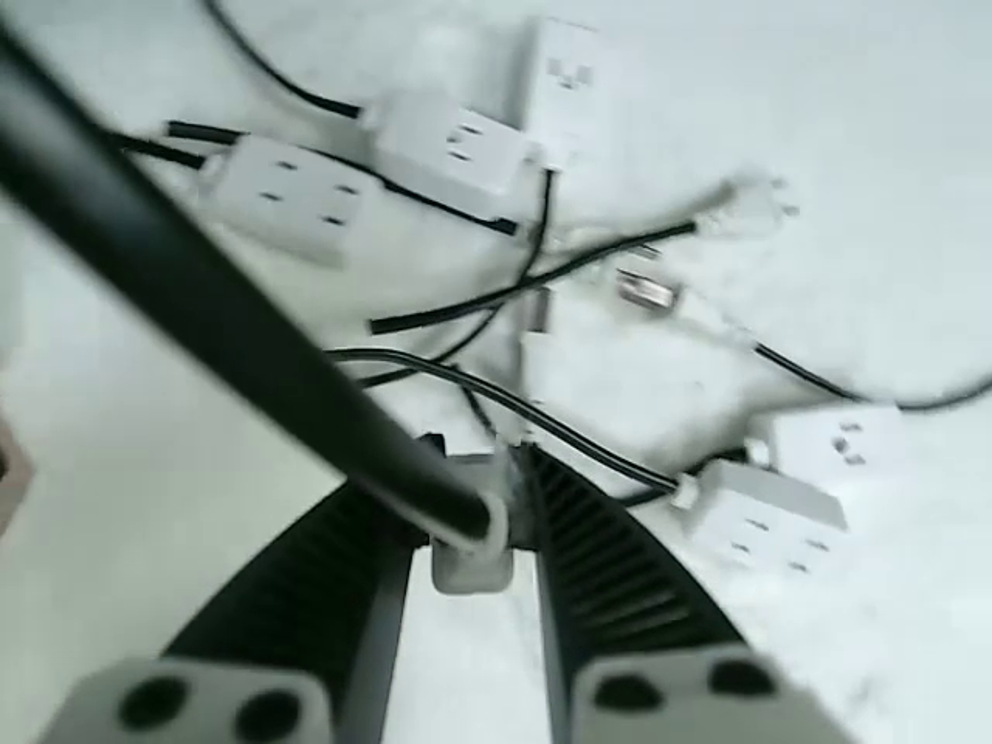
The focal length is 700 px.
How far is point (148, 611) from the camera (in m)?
0.214
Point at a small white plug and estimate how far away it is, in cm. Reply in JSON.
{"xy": [752, 210], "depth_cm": 26.8}
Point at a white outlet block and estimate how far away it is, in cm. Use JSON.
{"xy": [566, 62], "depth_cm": 25.6}
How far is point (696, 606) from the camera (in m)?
0.091
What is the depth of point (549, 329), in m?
0.255
